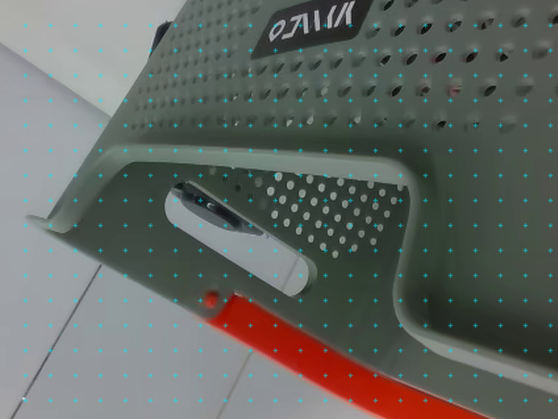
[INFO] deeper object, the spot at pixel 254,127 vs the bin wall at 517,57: spot at pixel 254,127
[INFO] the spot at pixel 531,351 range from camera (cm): 14
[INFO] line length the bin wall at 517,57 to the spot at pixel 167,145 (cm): 13
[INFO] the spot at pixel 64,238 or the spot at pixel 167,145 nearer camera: spot at pixel 167,145
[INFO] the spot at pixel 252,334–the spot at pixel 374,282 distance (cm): 8
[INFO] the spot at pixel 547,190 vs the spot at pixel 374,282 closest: spot at pixel 547,190
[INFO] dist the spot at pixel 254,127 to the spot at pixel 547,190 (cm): 11
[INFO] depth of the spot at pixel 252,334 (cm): 47
